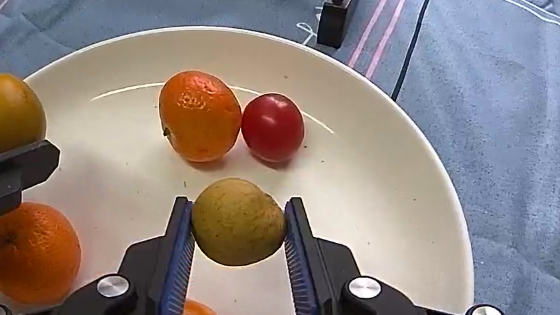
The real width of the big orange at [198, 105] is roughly 38 millimetres.
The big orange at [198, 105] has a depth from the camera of 181 millimetres.
